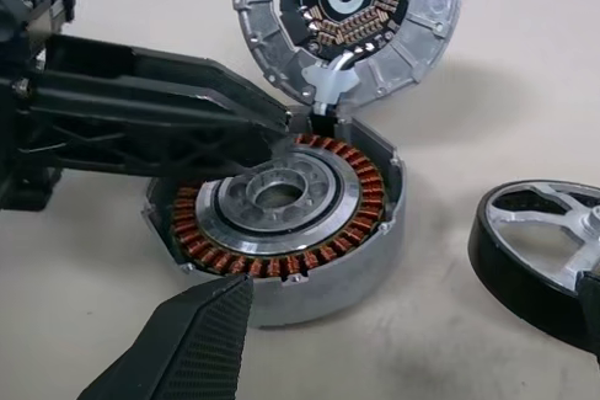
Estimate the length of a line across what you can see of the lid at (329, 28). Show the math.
Real size ≈ 8.5 cm
Endpoints: (242, 28), (453, 28)
Apparent size = 453 - 242 = 211 px
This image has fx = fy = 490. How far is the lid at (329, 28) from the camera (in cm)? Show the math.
Depth = focal length × real size / apparent size = 490 × 8.5 / 211 = 19.7 cm
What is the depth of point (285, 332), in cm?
16.2
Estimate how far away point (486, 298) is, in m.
0.17
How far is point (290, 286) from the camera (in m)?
0.14
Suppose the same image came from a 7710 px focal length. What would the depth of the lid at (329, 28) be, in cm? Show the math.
Depth = focal length × real size / apparent size = 7710 × 8.5 / 211 = 310.6 cm
